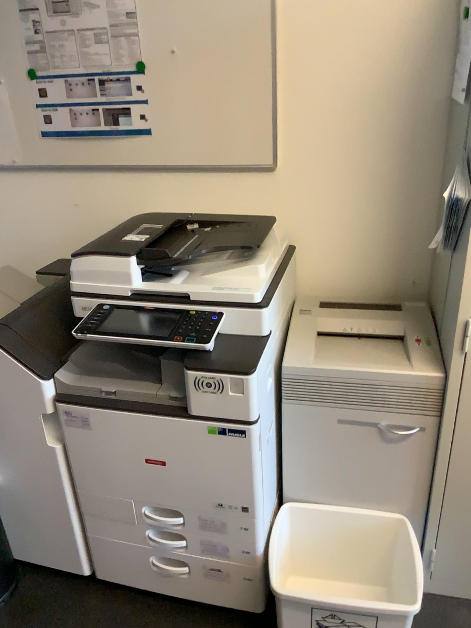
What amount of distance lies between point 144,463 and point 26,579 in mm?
768

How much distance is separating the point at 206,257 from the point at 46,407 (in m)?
0.64

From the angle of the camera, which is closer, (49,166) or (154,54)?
(154,54)

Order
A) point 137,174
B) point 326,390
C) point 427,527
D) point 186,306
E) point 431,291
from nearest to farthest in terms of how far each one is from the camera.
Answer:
point 186,306 < point 326,390 < point 427,527 < point 431,291 < point 137,174

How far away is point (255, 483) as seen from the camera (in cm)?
146

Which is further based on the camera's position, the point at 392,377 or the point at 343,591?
the point at 343,591

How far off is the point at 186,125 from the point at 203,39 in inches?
10.2

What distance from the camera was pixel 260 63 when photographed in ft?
5.20

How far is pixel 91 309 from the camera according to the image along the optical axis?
4.81ft

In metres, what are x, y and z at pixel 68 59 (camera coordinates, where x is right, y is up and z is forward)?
(-0.54, 0.81, 1.70)

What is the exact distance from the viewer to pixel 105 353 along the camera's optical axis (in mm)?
1540

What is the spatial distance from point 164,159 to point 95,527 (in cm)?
123

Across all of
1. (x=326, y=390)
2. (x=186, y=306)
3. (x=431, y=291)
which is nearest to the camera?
(x=186, y=306)

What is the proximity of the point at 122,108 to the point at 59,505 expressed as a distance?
1304 mm

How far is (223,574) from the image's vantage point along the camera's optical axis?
62.4 inches

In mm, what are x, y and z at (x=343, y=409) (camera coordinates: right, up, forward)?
(313, -295, 1496)

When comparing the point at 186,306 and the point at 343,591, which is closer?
the point at 186,306

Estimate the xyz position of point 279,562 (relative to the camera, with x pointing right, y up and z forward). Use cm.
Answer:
(15, -82, 168)

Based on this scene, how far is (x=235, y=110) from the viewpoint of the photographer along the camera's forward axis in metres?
1.66

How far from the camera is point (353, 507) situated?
5.35 ft

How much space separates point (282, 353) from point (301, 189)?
1.88ft

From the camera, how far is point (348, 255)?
1.80 meters

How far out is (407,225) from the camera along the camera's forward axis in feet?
5.62
